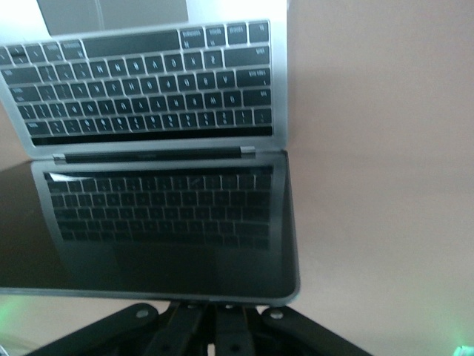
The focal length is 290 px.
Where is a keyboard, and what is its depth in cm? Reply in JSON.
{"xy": [196, 81], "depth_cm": 27.2}
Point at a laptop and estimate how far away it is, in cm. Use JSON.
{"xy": [147, 109], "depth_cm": 29.1}
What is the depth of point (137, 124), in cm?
30.0
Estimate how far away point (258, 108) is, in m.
0.278
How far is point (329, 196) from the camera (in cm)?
32.3
